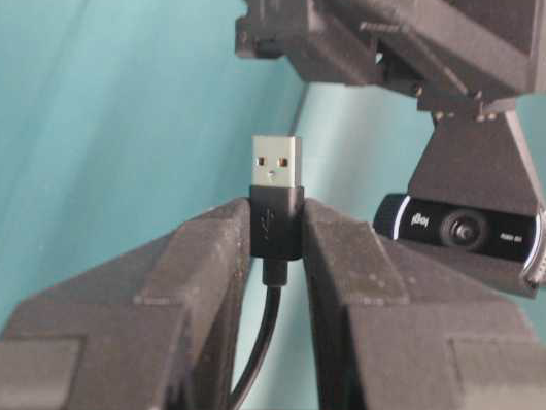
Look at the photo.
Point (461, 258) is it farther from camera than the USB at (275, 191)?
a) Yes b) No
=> a
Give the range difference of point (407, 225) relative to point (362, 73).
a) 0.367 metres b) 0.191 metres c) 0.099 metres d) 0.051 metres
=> c
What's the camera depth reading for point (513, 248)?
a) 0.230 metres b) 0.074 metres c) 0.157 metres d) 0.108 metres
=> a
